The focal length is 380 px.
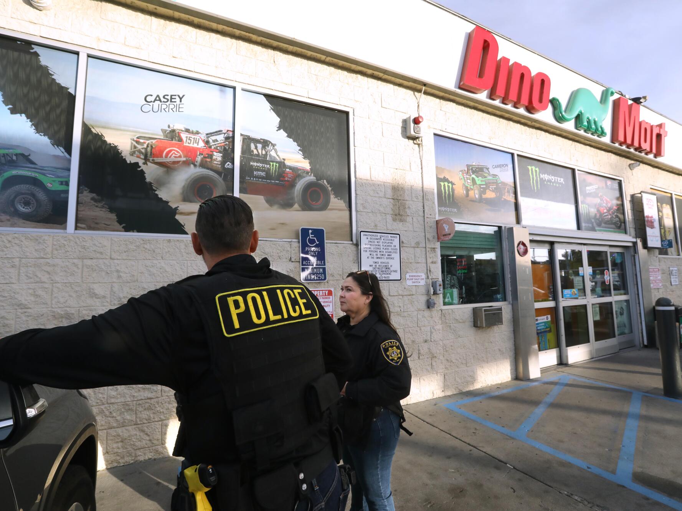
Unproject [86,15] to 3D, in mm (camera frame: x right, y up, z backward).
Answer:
(-2700, 2558, -4111)

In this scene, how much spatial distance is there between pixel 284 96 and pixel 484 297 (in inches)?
177

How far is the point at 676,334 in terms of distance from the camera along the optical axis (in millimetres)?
5153

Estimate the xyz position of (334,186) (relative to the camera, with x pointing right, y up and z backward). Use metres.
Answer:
(-0.08, 0.97, -5.34)

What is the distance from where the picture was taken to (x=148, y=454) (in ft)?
12.9

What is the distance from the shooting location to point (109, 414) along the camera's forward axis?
379 centimetres

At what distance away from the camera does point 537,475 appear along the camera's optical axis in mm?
3309

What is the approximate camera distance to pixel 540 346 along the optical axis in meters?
6.92

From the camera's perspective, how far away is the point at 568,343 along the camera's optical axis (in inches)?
285

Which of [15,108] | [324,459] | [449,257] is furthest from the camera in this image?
[449,257]

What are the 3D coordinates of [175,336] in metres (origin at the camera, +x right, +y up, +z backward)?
(-0.55, -0.27, -1.28)

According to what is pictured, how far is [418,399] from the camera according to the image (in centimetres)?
543

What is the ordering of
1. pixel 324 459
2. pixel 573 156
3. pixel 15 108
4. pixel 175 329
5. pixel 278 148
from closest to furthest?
pixel 175 329 < pixel 324 459 < pixel 15 108 < pixel 278 148 < pixel 573 156

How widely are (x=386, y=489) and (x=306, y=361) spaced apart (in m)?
1.19

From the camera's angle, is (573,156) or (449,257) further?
(573,156)

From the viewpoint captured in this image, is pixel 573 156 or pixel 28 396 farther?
pixel 573 156

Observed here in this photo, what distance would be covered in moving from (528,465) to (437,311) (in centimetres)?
252

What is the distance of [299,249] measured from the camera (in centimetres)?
489

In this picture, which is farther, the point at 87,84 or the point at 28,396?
the point at 87,84

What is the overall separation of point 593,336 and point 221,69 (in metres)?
8.35

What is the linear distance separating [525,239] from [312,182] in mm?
4086

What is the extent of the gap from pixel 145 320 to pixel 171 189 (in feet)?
11.6

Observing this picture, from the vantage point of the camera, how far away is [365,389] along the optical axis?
2135 millimetres
